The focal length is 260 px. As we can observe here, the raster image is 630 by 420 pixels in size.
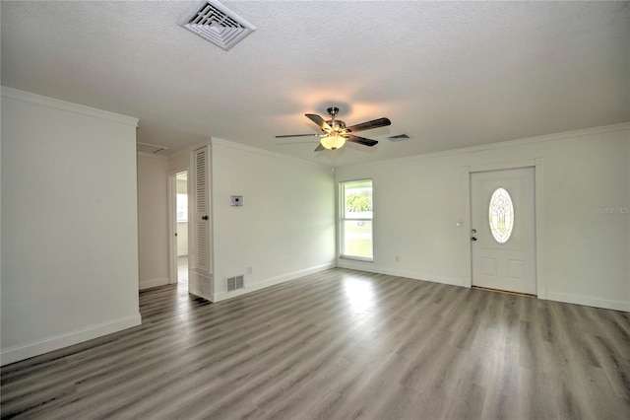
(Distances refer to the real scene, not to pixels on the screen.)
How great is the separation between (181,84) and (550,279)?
18.6ft

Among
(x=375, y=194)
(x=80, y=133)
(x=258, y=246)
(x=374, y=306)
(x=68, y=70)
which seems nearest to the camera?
(x=68, y=70)

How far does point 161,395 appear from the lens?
204 cm

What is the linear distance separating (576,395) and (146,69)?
14.0 ft

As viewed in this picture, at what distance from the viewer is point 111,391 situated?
6.90ft

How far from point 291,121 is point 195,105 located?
112 cm

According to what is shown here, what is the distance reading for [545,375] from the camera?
2.25 m

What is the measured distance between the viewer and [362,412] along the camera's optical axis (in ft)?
6.09

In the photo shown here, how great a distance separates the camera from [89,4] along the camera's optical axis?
150 centimetres

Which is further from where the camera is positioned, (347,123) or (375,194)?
(375,194)

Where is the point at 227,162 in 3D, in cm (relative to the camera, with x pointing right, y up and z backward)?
(-146, 80, -439)

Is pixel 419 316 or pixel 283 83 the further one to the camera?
pixel 419 316

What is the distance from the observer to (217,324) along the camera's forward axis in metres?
3.34

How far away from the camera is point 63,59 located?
2027mm

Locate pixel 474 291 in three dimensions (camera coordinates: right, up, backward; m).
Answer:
(2.79, -1.42, -4.57)

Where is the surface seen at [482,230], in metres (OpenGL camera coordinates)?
(3.04, -0.37, -4.75)

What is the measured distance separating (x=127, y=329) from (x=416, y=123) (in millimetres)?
4506

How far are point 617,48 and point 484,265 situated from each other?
365cm

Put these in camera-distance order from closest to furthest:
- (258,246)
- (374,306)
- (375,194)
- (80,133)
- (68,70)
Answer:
(68,70) → (80,133) → (374,306) → (258,246) → (375,194)

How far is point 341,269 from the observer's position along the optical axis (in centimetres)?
636

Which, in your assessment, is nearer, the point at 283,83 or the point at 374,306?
the point at 283,83

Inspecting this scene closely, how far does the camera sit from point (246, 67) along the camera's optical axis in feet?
7.00

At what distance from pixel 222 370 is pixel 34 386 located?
4.94 feet
